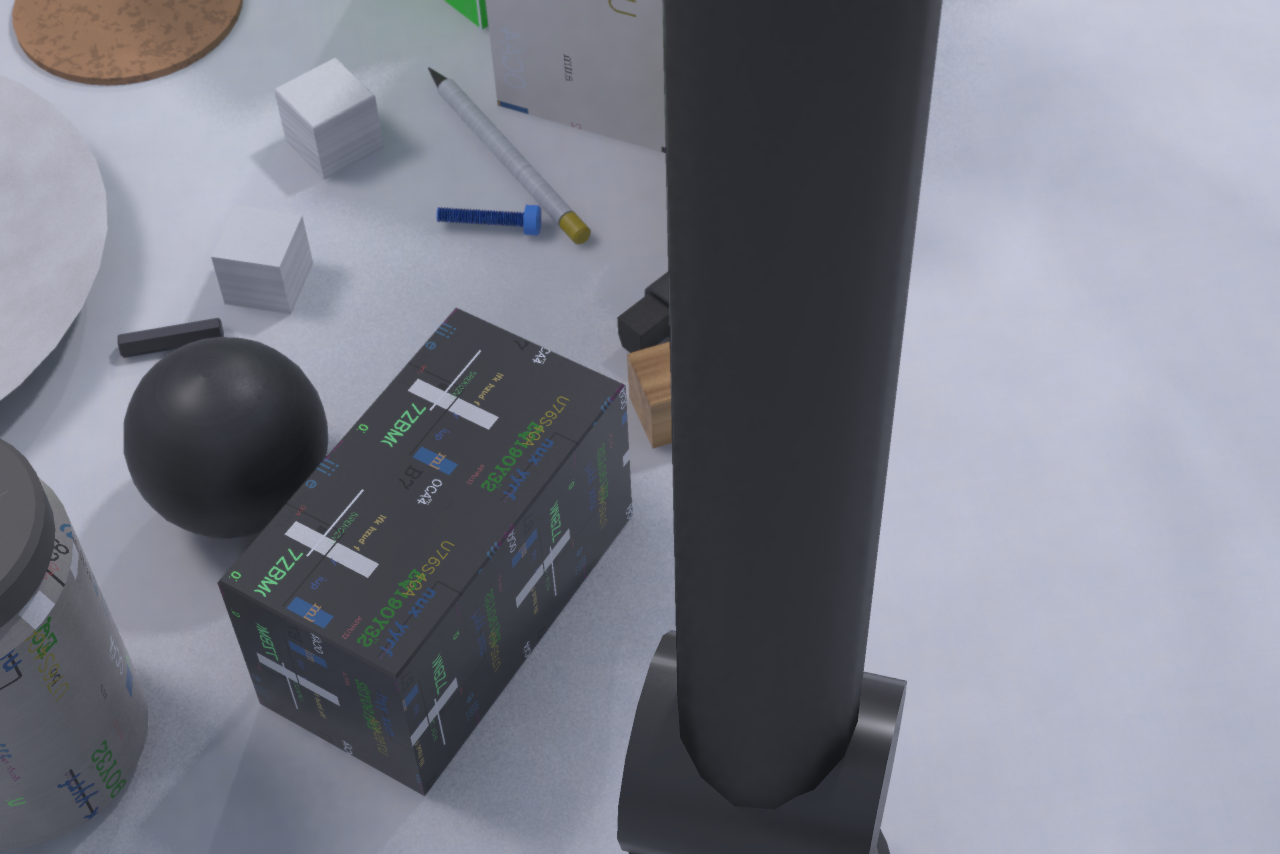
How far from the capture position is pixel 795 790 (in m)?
0.48

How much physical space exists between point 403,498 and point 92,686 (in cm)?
10.5

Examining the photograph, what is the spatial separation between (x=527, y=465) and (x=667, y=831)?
0.15m

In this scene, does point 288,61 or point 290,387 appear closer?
point 290,387

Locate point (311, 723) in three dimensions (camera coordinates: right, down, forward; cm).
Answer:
(-10.3, 9.3, 62.9)

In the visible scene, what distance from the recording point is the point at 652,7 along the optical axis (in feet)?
2.40

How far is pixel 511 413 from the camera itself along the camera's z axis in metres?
0.62

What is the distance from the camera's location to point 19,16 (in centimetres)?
84.5

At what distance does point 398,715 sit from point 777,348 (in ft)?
0.87

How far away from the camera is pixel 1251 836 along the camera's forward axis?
0.61 m

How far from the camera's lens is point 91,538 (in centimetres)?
68.5

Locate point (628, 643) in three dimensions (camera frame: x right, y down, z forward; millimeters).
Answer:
(-4, 70, 653)

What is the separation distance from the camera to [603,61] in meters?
0.76

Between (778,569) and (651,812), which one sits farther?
(651,812)

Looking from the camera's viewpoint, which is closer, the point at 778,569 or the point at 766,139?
the point at 766,139

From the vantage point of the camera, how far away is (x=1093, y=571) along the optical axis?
2.182 feet

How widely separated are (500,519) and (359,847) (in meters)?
0.11
